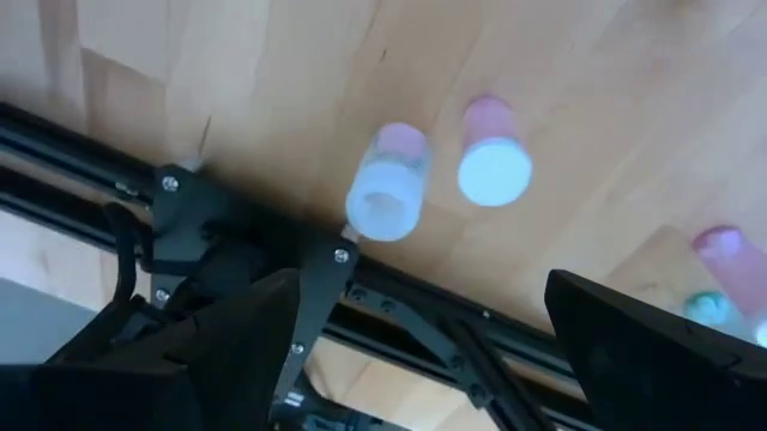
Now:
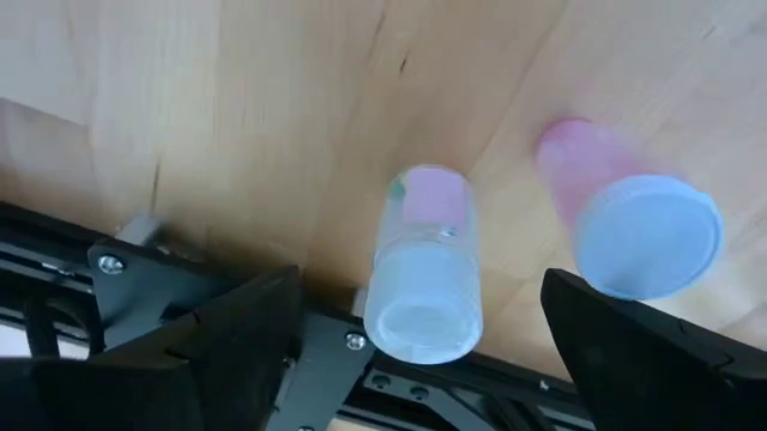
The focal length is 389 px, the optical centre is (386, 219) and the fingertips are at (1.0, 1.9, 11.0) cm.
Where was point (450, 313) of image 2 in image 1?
[399, 199]
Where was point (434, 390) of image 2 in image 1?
[400, 305]
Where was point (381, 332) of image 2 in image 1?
[357, 210]
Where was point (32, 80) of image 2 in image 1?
[135, 50]
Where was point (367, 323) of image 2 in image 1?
[348, 206]
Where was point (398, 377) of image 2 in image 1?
[373, 291]
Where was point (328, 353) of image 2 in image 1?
[321, 266]
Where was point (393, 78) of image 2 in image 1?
[377, 63]
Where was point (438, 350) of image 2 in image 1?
[390, 228]
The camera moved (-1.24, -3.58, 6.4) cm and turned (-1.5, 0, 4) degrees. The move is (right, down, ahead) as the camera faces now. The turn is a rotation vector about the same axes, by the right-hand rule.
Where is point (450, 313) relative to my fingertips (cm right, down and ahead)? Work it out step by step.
In image 1: (399, 199)
Lens distortion: small
Without the rotation = (399, 199) rotated by (1.5, 0, -4) degrees = (397, 188)
Shift in y = 188 - 313 = -125 px
Pixels from centre = 188 - 219 = -31 px
Depth = (focal length * move down - pixels from centre * move ahead) / shift = (389 * (-3.58) - (-31) * 6.4) / (-125) = (-1392.62 - (-198.4)) / (-125) = -1194.22 / (-125) = 9.6 cm
Right of the camera = (x - centre x) * depth / focal length = (450 - 386) * 9.6 / 389 = 1.6 cm
Down from the camera = (y - centre y) * depth / focal length = (313 - 219) * 9.6 / 389 = 2.3 cm
From the fingertips = (right, down, depth) - fingertips = (1.6, 2.3, 9.6) - (1.0, 1.9, 11.0) = (0.6, 0.4, -1.4) cm
Between the fingers? yes
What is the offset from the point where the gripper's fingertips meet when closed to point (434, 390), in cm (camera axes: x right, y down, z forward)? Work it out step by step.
In image 1: (400, 305)
Lens distortion: small
Without the rotation = (400, 305) rotated by (1.5, 0, -4) degrees = (406, 293)
Shift in y = 293 - 390 = -97 px
Pixels from centre = 293 - 219 = 74 px
Depth = (focal length * move down - pixels from centre * move ahead) / shift = (389 * (-3.58) - 74 * 6.4) / (-97) = (-1392.62 - 473.6) / (-97) = -1866.22 / (-97) = 19.2 cm
Right of the camera = (x - centre x) * depth / focal length = (434 - 386) * 19.2 / 389 = 2.4 cm
Down from the camera = (y - centre y) * depth / focal length = (390 - 219) * 19.2 / 389 = 8.4 cm
From the fingertips = (right, down, depth) - fingertips = (2.4, 8.4, 19.2) - (1.0, 1.9, 11.0) = (1.4, 6.5, 8.2) cm
Between the fingers? no
